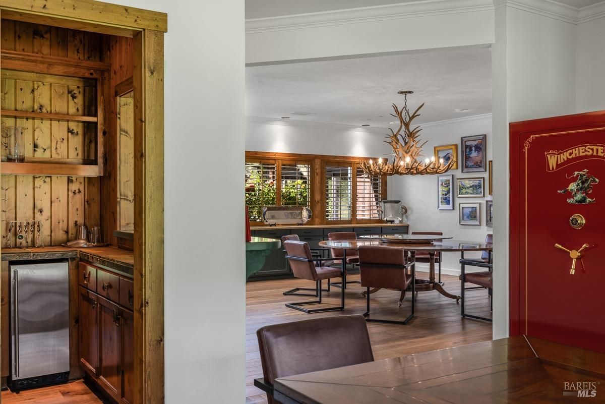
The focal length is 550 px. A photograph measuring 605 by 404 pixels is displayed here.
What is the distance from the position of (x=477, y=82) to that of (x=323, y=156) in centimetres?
376

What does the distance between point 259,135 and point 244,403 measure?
22.0ft

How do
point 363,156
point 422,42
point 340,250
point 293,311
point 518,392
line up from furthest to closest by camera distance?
1. point 363,156
2. point 340,250
3. point 293,311
4. point 422,42
5. point 518,392

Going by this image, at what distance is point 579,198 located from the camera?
10.0 ft

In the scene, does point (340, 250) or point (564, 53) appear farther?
point (340, 250)

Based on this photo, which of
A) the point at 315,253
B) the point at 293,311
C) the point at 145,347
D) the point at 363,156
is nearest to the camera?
the point at 145,347

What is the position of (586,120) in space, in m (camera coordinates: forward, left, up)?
(3.01, -1.56, 0.45)

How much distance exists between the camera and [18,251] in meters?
3.62

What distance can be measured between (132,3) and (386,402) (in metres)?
2.15

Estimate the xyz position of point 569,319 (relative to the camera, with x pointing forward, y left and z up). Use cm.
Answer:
(312, -153, -67)

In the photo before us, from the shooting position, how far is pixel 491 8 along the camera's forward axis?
3.72 meters

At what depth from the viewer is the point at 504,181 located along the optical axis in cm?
356

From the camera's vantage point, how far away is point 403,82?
6.51 meters

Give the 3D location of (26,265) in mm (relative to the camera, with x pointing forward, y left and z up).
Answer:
(3561, 1799, -415)

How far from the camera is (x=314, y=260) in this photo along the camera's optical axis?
617 centimetres

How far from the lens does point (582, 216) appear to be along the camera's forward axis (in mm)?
3033

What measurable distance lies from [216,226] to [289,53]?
5.83 ft

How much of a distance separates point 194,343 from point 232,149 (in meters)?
1.00

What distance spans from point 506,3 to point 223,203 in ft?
7.71

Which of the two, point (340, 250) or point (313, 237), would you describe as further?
point (313, 237)

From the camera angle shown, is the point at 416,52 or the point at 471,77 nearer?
the point at 416,52

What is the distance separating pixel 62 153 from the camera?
4.18 meters

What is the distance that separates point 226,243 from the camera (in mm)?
2822
